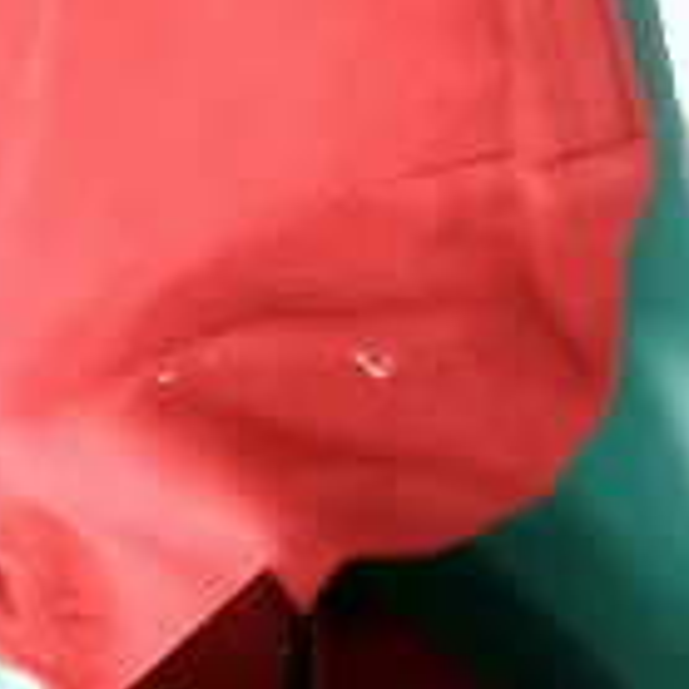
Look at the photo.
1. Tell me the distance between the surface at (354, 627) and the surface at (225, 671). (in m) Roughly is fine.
The distance is about 0.02 m.
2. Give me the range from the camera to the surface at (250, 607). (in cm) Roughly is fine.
The depth is 14 cm.
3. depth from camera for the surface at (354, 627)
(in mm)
Looks like 133 mm.
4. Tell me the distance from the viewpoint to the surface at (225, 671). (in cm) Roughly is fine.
12 cm.
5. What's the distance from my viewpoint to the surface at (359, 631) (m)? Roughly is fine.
That's 0.13 m.
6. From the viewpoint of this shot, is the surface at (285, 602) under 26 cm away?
Yes
